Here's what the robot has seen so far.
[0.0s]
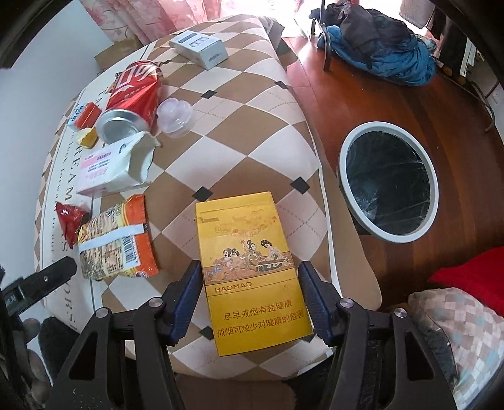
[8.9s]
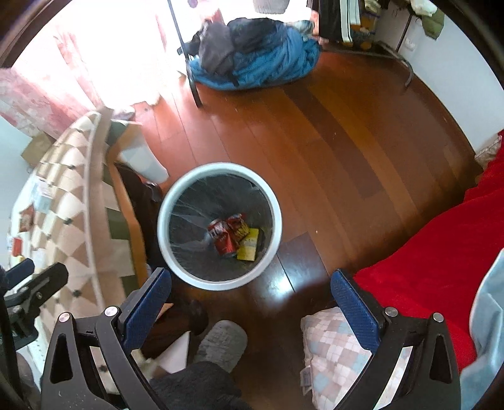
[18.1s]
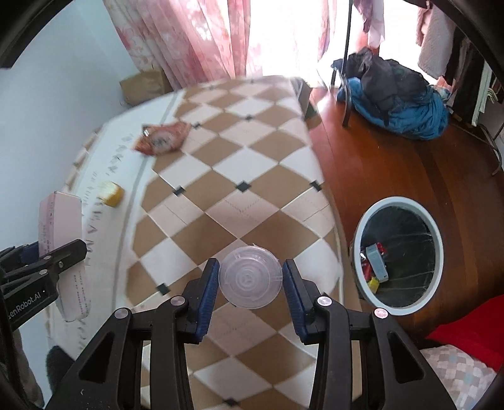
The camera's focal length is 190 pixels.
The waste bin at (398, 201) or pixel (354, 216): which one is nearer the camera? The waste bin at (398, 201)
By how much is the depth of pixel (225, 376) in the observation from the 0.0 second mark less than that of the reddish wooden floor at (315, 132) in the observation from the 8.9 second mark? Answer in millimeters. 565 mm
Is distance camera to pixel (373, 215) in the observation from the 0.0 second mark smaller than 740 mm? Yes
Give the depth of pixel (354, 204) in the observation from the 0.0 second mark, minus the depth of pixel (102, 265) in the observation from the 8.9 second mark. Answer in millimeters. 56 mm
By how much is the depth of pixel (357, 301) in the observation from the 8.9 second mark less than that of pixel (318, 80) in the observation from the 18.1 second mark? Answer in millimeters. 808 mm
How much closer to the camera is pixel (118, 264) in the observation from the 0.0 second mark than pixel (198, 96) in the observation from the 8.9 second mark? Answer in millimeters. 588 mm
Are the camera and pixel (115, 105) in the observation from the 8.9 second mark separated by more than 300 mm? Yes
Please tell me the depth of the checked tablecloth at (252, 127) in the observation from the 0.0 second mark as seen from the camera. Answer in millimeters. 170 mm
